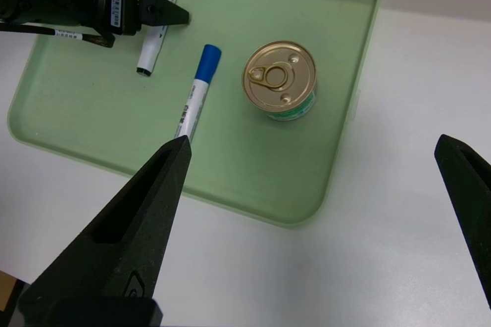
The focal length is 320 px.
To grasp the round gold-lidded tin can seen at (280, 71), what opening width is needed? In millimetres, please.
roughly 65 mm
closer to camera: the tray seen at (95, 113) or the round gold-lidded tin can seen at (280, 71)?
the round gold-lidded tin can
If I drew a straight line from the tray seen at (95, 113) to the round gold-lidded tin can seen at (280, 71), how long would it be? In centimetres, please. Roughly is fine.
roughly 22 cm
